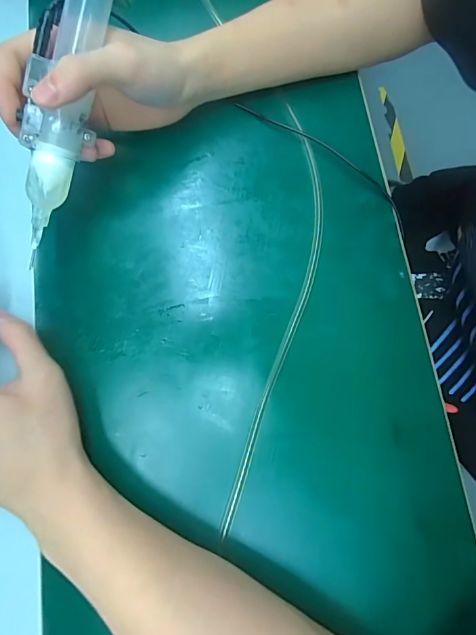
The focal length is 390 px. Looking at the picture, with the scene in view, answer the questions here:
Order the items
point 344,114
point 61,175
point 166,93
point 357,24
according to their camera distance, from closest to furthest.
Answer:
point 61,175 → point 166,93 → point 357,24 → point 344,114

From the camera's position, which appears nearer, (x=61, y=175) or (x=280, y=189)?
(x=61, y=175)

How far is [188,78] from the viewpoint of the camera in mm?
260

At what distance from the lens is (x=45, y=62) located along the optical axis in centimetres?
21.4

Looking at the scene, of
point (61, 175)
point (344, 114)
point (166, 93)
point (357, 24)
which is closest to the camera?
point (61, 175)

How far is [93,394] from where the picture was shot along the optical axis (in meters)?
0.298

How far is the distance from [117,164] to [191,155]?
0.063 meters

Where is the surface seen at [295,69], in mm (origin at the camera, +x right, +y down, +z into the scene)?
(48, -208, 303)

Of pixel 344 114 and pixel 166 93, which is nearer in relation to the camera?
pixel 166 93

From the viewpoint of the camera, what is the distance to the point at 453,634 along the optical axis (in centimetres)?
26.7

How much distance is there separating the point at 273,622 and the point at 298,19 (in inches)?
15.95

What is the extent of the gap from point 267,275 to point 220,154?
0.114 metres

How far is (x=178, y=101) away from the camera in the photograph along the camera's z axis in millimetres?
278

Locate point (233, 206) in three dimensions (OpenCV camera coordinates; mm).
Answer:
(-4, -95, 319)

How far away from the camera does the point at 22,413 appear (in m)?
0.239

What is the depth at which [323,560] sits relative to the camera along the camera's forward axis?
30.1 centimetres

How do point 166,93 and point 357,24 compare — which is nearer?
point 166,93

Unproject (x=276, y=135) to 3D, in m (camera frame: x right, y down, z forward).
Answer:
(0.034, -0.160, 0.323)

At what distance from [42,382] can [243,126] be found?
0.839ft

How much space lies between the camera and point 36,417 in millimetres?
241

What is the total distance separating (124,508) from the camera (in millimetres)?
260

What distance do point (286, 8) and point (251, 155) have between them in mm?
112

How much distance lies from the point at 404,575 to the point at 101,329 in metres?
0.271
